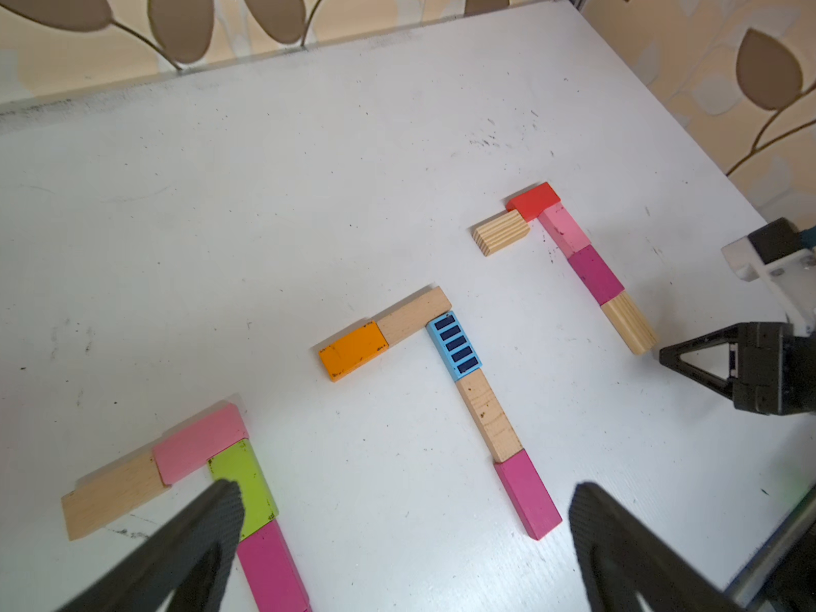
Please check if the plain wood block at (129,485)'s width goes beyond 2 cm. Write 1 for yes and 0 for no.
1
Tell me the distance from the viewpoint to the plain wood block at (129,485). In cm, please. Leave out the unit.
24.6
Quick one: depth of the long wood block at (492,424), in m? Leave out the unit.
0.301
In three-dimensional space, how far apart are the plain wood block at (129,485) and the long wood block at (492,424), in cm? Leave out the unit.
28.2
